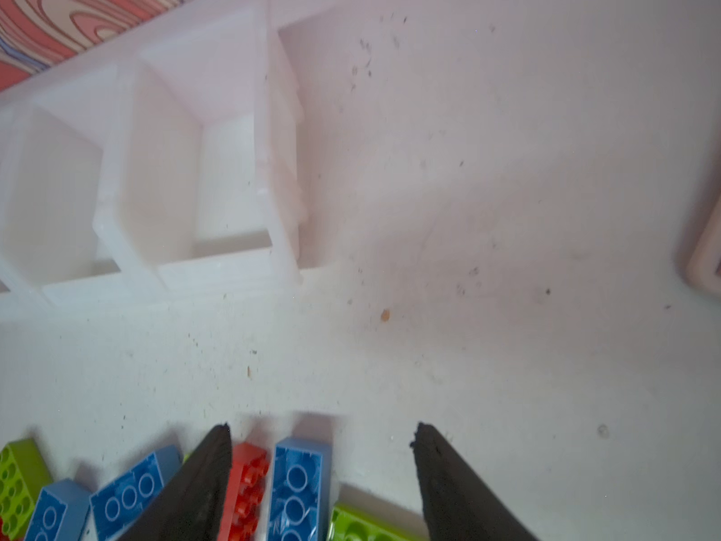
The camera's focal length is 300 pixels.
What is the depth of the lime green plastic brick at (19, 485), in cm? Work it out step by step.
True span ≈ 6.2 cm
Edge pixels: (5, 445), (30, 515)
Apparent span = √((30 − 5)² + (515 − 445)²) = 74 px
Depth = focal length × true span / apparent span = 300 × 6.2 / 74 = 25.1 cm
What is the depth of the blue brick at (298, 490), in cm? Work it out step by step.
True span ≈ 3.6 cm
Edge pixels: (272, 489), (328, 492)
Apparent span = √((328 − 272)² + (492 − 489)²) = 56 px
Depth = focal length × true span / apparent span = 300 × 3.6 / 56 = 19.3 cm
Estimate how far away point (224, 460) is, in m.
0.087
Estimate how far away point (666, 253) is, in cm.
17.1
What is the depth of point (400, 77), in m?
0.252
